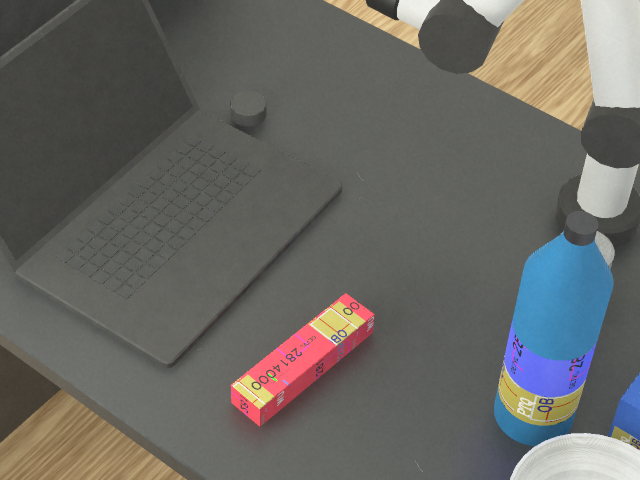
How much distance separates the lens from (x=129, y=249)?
1599mm

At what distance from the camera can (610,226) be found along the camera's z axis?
1.615m

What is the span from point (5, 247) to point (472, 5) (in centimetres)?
60.9

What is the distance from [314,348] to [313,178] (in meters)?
0.289

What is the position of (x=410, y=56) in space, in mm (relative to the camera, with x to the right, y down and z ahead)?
(128, -259, 1872)

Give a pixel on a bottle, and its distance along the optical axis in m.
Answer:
(553, 334), 1.298 m

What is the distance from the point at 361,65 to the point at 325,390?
558mm

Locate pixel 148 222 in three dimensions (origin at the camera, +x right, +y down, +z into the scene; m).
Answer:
(-0.211, -0.021, 1.629)

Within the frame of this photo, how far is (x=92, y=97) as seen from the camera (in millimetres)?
1636

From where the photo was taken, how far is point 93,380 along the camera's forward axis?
1485mm

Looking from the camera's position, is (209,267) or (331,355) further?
(209,267)

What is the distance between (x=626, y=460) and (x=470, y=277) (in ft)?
1.038

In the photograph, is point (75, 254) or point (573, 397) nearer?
point (573, 397)

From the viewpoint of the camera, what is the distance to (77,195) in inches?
64.22

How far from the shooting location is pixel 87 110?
163.2cm

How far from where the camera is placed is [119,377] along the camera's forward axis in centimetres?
148.8

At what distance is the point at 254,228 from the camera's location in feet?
5.343

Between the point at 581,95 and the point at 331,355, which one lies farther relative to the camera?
the point at 581,95
